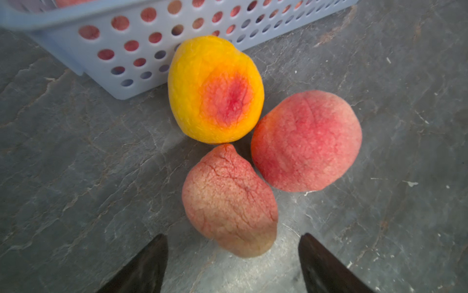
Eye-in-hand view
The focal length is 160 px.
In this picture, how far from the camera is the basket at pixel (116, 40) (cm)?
8.9 centimeters
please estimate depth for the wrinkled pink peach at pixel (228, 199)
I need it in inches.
3.6 inches
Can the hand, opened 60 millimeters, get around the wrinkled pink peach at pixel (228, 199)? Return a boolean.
True
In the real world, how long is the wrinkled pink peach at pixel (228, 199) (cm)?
6.6 centimeters
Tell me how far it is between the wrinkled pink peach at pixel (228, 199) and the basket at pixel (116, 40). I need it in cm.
10.2 centimeters
